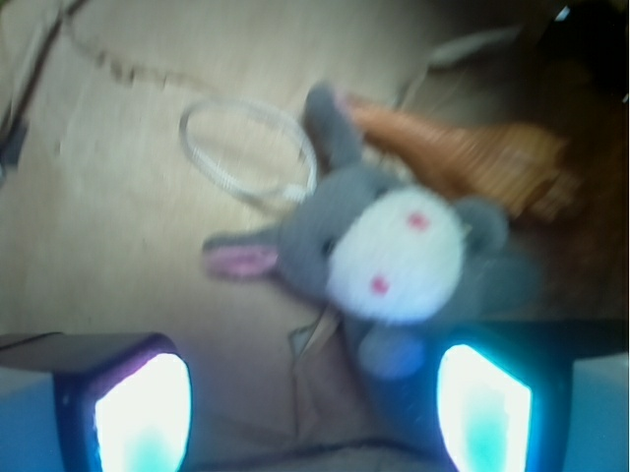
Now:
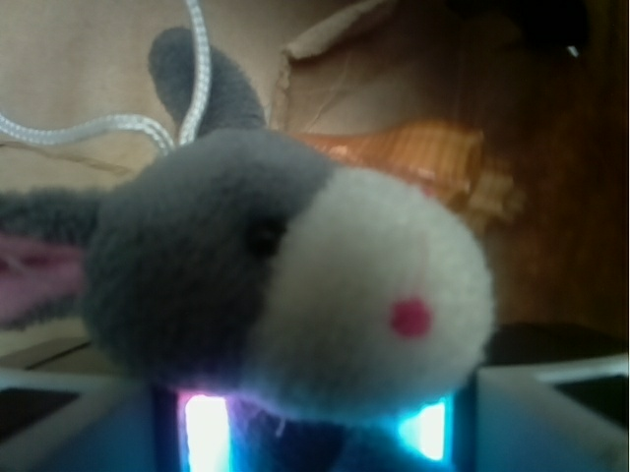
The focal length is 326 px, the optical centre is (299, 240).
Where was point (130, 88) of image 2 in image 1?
[298, 60]
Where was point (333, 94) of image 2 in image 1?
[448, 97]
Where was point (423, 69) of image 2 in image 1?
[516, 92]
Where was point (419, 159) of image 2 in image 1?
[523, 147]
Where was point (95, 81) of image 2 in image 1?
[273, 49]
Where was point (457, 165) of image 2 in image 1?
[550, 157]
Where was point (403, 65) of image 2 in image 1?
[502, 86]
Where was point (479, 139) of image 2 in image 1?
[564, 143]
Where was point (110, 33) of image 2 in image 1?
[288, 16]
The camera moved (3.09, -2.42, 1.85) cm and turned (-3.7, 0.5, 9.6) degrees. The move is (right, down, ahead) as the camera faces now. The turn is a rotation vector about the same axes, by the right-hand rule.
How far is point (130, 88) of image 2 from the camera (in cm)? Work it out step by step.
Same point in image 1: (298, 60)
Lens distortion: too large to triangulate
Depth by eye ≈ 7.8 cm
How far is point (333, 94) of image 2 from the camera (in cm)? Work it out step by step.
Same point in image 1: (448, 97)
Lens distortion: small
Without the rotation = (448, 97) rotated by (3.7, -0.5, -9.6) degrees = (421, 48)
Parallax in x = 421 − 333 = 88 px
Pixels from centre = 421 − 299 = 122 px
Depth = (focal length × move right − pixels from centre × move ahead) / parallax = (326 × 3.09 − 122 × 1.85) / 88 = (1007.34 − 225.7) / 88 = 781.64 / 88 = 8.9 cm
